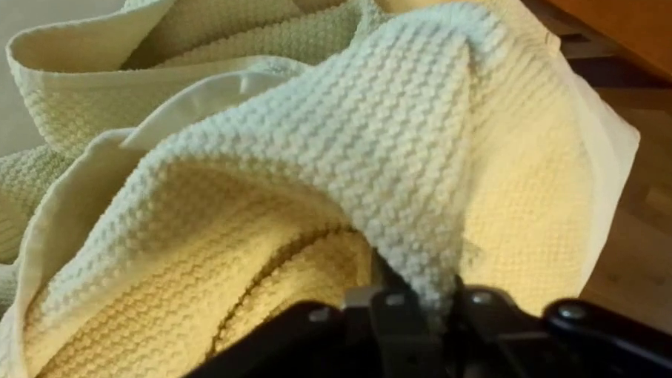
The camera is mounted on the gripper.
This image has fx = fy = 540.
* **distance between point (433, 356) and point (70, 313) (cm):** 12.4
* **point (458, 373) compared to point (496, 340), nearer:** point (496, 340)
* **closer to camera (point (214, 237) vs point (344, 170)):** point (344, 170)
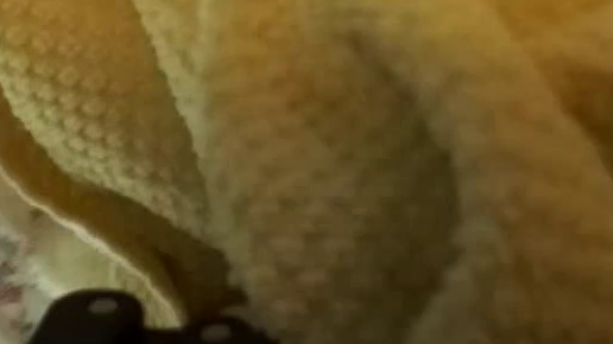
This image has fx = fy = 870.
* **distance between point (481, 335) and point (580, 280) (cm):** 1.1
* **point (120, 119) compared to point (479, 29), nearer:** point (479, 29)
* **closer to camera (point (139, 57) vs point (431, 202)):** point (431, 202)
